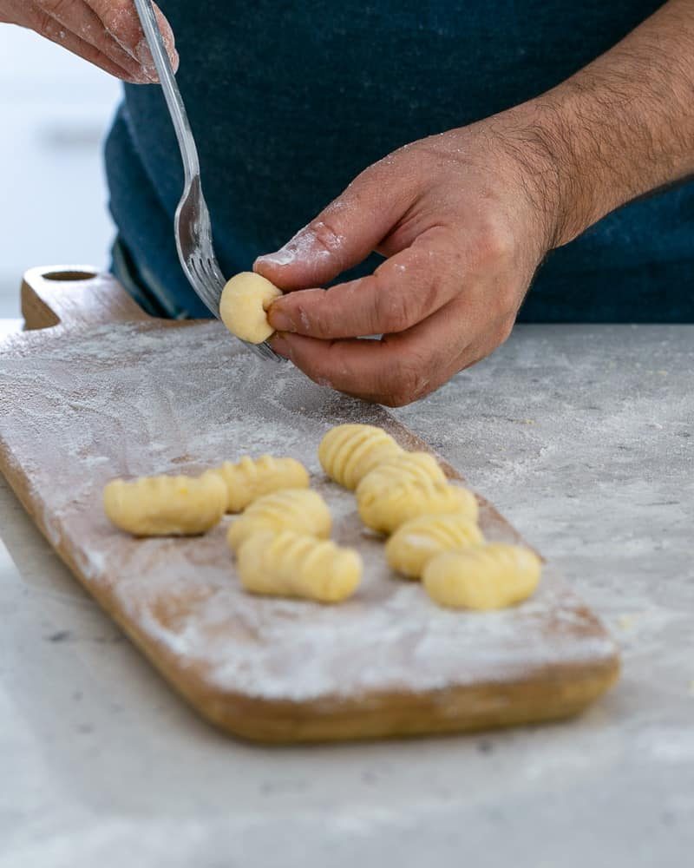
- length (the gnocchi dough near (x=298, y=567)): 1.4 inches
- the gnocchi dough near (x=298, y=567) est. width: 0.7 inches
